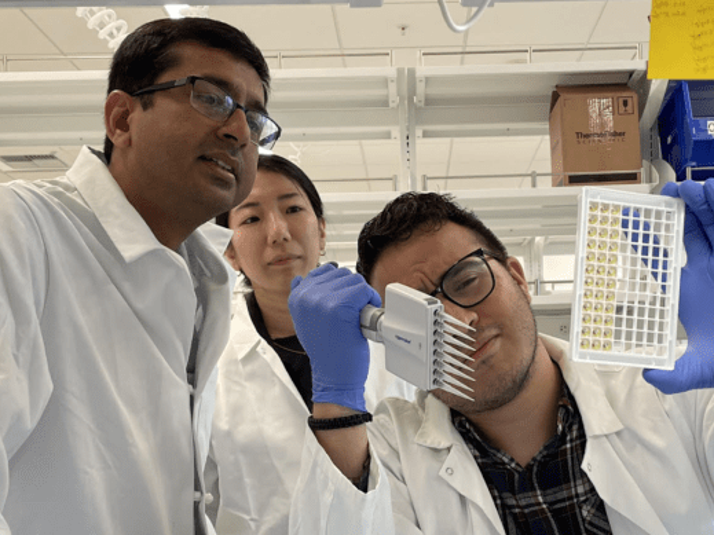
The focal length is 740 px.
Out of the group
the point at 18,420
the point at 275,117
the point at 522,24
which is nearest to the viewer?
the point at 18,420

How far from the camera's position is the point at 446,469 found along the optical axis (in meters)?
1.43

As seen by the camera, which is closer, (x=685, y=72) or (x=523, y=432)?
(x=685, y=72)

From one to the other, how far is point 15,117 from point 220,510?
2.12m

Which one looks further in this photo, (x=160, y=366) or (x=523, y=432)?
(x=523, y=432)

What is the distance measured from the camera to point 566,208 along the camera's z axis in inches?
121

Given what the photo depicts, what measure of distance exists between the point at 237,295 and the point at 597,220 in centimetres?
126

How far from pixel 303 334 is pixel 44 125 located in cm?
229

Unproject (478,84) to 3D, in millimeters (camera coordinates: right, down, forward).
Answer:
(467, -705, 2834)

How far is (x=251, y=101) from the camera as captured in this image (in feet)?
4.17

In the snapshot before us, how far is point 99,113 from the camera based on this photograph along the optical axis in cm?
301

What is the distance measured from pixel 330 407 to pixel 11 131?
2.41 m

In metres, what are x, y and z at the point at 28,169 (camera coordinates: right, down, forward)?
(-3.56, -1.06, 8.26)

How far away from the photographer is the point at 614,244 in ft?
3.40

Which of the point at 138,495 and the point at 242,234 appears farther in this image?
the point at 242,234

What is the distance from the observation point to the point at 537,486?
1415mm

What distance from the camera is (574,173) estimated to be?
2629 millimetres

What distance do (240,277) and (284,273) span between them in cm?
32

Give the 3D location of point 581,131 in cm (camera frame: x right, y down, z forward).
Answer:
(82, -50, 266)

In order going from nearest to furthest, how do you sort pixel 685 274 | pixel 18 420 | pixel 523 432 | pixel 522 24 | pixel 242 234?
1. pixel 18 420
2. pixel 685 274
3. pixel 523 432
4. pixel 242 234
5. pixel 522 24

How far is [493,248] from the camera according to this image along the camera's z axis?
5.17ft

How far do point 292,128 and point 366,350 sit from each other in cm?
198

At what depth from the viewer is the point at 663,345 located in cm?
101
